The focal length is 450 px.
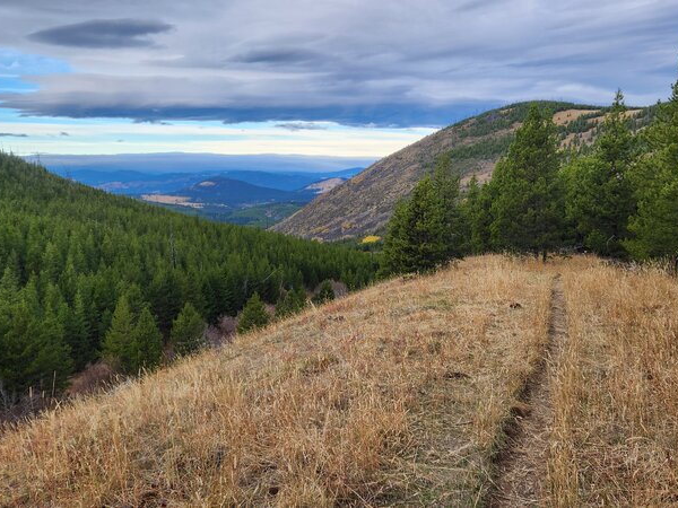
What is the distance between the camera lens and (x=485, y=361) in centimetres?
712

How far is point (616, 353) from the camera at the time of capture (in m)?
6.77

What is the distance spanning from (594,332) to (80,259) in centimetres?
8686

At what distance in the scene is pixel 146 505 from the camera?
14.1ft

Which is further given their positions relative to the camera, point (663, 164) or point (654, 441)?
point (663, 164)

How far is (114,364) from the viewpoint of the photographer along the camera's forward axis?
44.8m

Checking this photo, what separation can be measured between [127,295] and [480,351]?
59.1 m

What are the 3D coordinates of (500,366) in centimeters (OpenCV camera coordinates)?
(249, 173, 683)

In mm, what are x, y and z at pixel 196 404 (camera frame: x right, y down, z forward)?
(-1934, 2056, 6286)

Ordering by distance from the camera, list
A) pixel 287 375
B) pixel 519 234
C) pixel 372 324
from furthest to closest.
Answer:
pixel 519 234 → pixel 372 324 → pixel 287 375

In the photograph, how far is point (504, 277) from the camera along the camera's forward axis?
15.0 metres

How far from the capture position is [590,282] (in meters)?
12.6

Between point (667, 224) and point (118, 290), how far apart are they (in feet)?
198

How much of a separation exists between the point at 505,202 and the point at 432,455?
3042cm

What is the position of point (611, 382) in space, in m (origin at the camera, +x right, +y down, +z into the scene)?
(3.54, 1.66, 5.66)

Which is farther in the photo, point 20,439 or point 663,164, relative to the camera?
point 663,164

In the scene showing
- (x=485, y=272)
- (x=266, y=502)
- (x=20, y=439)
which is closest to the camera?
(x=266, y=502)

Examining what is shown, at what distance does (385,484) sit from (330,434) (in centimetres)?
91

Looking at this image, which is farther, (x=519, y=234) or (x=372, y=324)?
(x=519, y=234)

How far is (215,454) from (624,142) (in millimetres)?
36165

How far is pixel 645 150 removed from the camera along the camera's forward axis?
4032 cm

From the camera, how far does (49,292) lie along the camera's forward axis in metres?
55.2

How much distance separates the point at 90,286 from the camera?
6163 cm
